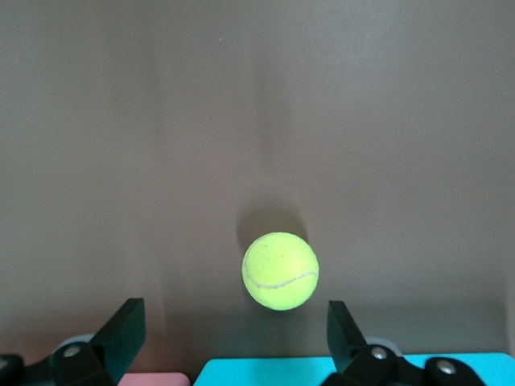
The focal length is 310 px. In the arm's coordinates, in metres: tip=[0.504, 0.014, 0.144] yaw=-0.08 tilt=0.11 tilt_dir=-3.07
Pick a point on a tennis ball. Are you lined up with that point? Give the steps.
Tennis ball: at (279, 269)
Spot straight below the gripper: (257, 252)
Error right in the picture: about 0.018 m
Error up in the picture: about -0.011 m
Picture right, in the arm's axes = (cos(yaw), sin(yaw)) = (cos(-0.08), sin(-0.08)) = (0.997, -0.080)
Picture up, in the arm's axes = (-sin(yaw), cos(yaw)) = (0.080, 0.997)
Move = error right * picture right + error up * picture up = 0.018 * (0.997, -0.080) + (-0.011) * (0.080, 0.997) = (0.017, -0.012) m
Goal = tip + move = (0.504, 0.014) + (0.017, -0.012) = (0.521, 0.002) m
Length of the move = sqrt(0.017^2 + (-0.012)^2) = 0.021 m
Lined up (within 0.02 m)? 0.021 >= 0.02, so no
